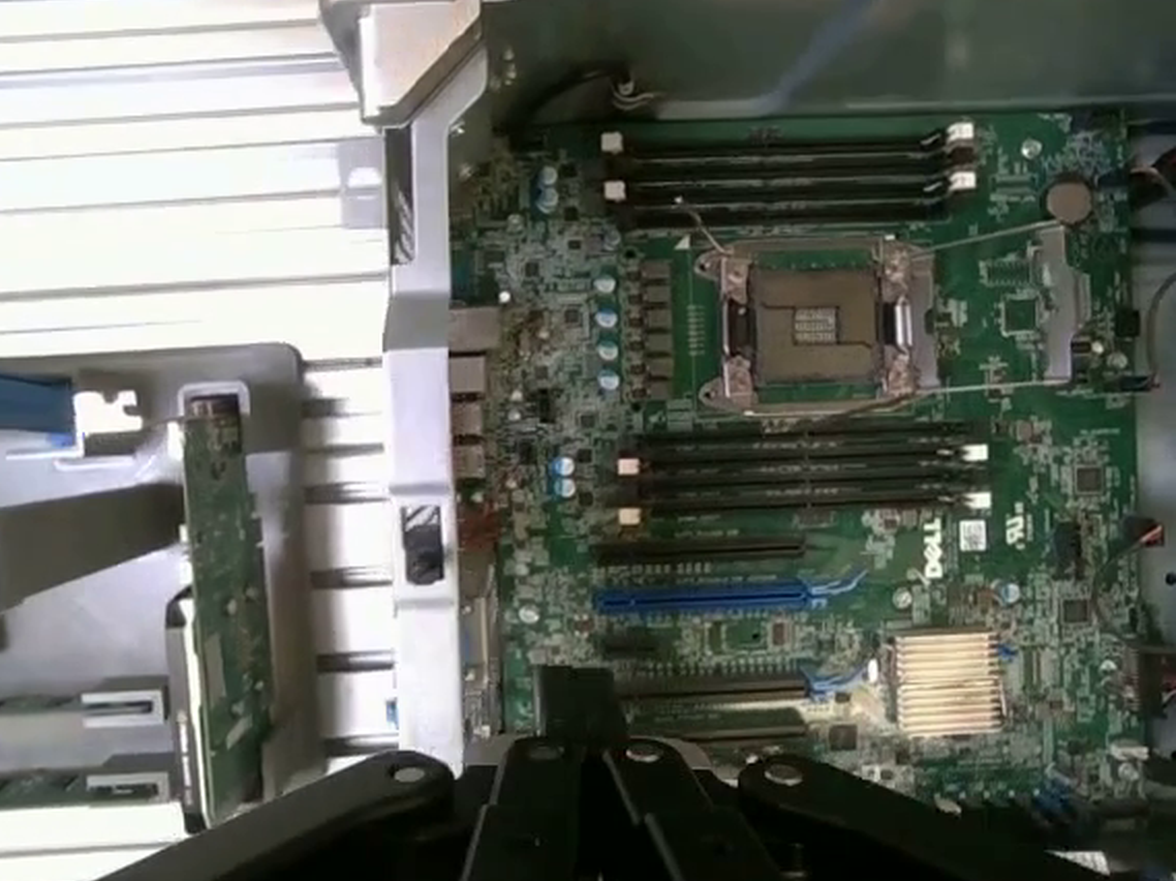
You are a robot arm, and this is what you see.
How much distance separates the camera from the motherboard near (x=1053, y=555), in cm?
35.6 cm.
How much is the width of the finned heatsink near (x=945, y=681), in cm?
4.5 cm.
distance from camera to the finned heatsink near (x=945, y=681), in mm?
353 mm.
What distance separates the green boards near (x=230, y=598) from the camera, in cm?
32.2 cm.
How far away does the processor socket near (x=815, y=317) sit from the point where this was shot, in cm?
35.4 cm.
